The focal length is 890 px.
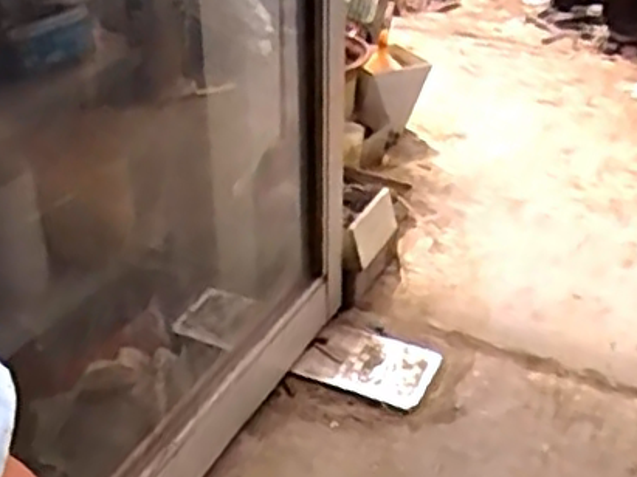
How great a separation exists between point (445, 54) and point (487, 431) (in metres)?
1.56

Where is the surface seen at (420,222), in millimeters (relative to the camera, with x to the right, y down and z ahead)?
(194, -31, 1678)

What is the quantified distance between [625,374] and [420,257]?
42.1 centimetres

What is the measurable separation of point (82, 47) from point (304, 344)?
541 mm

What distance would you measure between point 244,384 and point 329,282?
202 millimetres

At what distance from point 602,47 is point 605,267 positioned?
1.19 metres

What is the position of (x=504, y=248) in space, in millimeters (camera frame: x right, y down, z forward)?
(328, 18, 1560)

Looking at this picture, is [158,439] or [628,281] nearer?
[158,439]

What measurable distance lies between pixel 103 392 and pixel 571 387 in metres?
0.64

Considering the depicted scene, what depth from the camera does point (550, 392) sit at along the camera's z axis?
1.25m

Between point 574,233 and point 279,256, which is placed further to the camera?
point 574,233

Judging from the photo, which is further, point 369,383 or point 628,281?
point 628,281

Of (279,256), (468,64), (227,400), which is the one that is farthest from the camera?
(468,64)

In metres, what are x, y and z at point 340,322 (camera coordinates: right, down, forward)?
(0.034, 0.131, 1.373)

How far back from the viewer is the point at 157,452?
0.99 meters

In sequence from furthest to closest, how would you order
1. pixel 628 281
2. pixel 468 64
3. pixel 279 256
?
pixel 468 64, pixel 628 281, pixel 279 256

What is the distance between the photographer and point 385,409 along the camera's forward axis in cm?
121.9

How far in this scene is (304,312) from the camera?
1.31 meters

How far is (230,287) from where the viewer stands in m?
1.42

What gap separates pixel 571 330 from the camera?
53.68 inches

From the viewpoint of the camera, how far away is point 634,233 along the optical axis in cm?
162.5

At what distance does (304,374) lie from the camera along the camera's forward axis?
127.3 cm

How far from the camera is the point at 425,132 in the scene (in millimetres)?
2052
